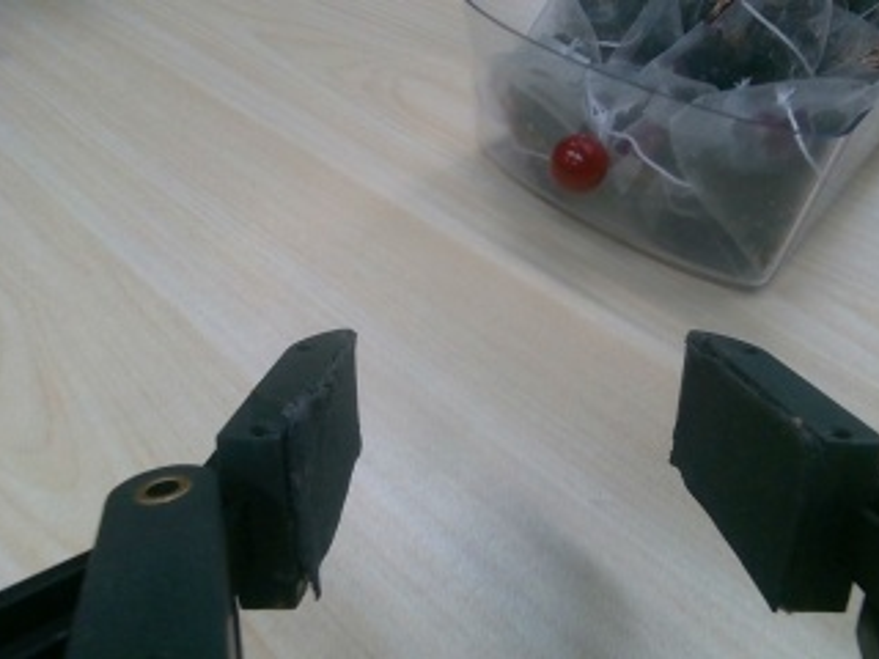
What's the red knob at (580, 160)'s width, in cm?
Answer:
1.6 centimeters
Where along the depth axis is the red knob at (580, 160), counting from the camera, in cm?
Answer:
17.2 centimeters
